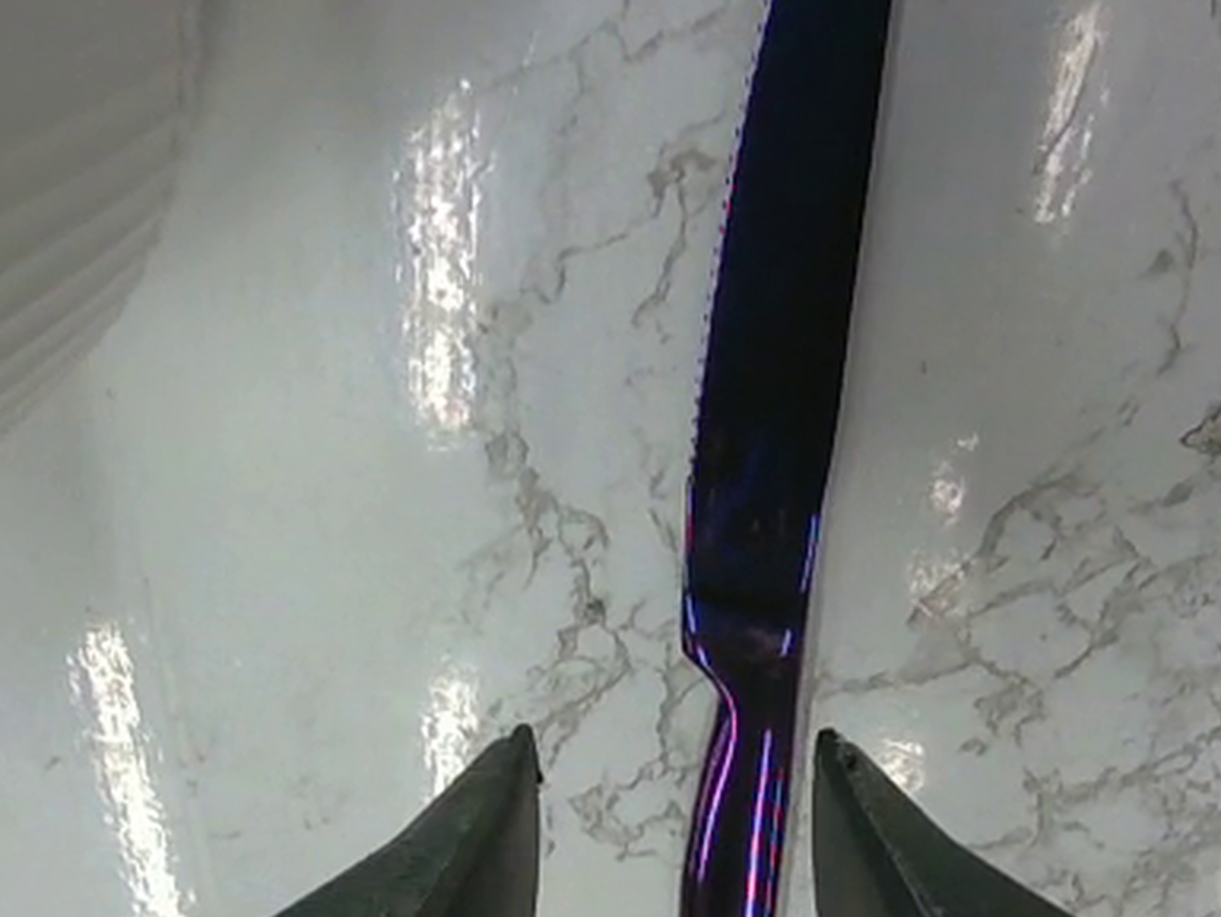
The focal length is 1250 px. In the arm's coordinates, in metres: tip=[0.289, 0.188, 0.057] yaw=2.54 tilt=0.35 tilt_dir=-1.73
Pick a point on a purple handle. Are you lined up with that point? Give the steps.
Purple handle: at (753, 667)
Where the gripper would land: (720, 577)
Gap right in the image ≈ 0.005 m
Gap up in the image ≈ -0.016 m
Image right, in the arm's axes = (cos(yaw), sin(yaw)) = (cos(2.54), sin(2.54)) = (-0.824, 0.566)
Image up, in the arm's axes = (-sin(yaw), cos(yaw)) = (-0.566, -0.824)
Move = gap right × image right + gap up × image up = 0.005 × (-0.824, 0.566) + (-0.016) × (-0.566, -0.824) = (0.005, 0.016) m
Goal = tip + move = (0.289, 0.188) + (0.005, 0.016) = (0.294, 0.204) m
Length of the move = √(0.005² + 0.016²) = 0.017 m
Lined up (within 0.02 m)? 0.017 < 0.02, so yes
